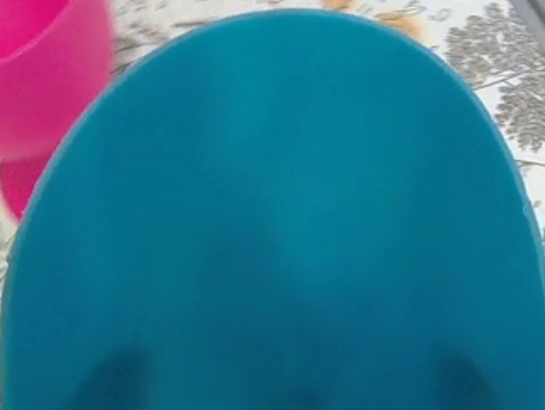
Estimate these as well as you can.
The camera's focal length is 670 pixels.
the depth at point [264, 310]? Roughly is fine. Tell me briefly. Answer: 12 centimeters.
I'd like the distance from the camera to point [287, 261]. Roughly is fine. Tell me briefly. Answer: About 12 centimeters from the camera.
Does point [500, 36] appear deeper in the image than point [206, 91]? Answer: Yes.
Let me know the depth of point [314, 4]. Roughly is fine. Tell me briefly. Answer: Around 38 centimeters.
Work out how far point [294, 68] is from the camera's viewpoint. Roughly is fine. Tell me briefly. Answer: Its depth is about 10 centimeters.
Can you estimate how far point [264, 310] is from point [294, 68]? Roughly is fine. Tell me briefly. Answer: I'd say 4 centimeters.
